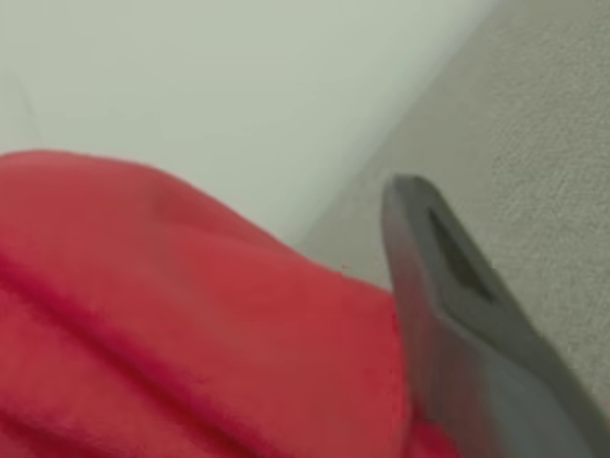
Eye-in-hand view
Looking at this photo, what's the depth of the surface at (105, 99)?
roughly 14.7 in
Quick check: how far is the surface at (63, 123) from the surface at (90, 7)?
roughly 2.2 in
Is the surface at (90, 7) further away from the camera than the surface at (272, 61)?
no
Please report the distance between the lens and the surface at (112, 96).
roughly 14.8 in
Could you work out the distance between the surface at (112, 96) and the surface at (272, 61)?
roughly 4.3 in
